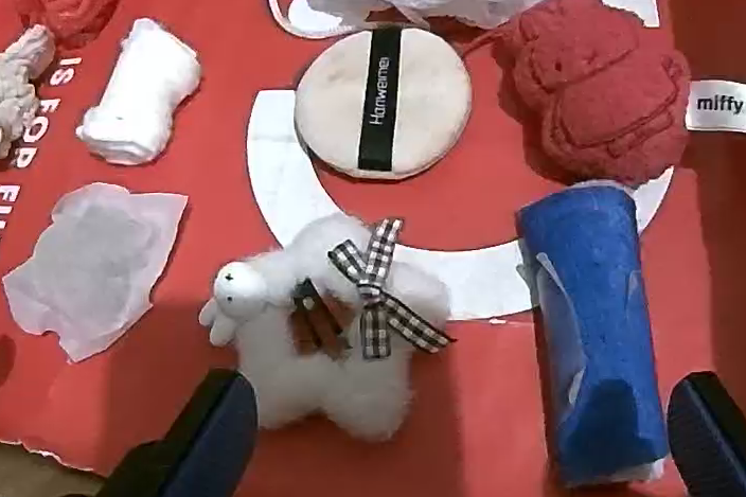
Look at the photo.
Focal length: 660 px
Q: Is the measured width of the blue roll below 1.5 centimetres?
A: No
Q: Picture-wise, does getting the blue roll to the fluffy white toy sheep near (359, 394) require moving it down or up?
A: down
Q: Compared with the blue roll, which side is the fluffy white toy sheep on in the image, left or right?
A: left
